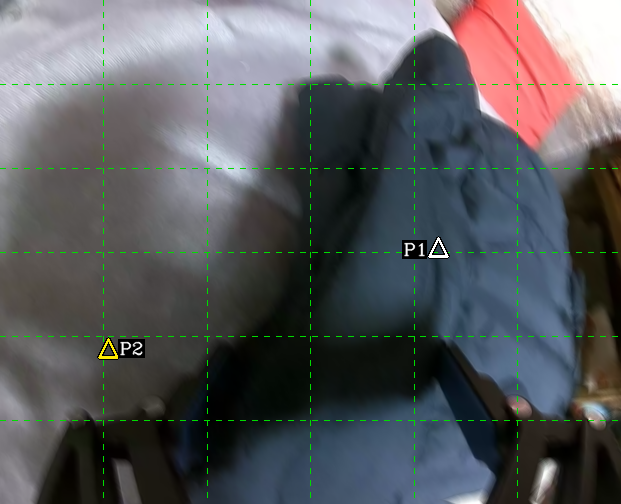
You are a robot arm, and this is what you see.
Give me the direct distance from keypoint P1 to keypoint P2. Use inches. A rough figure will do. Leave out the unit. 6
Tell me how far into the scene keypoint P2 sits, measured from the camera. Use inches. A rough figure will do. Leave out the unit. 4
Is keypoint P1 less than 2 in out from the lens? no
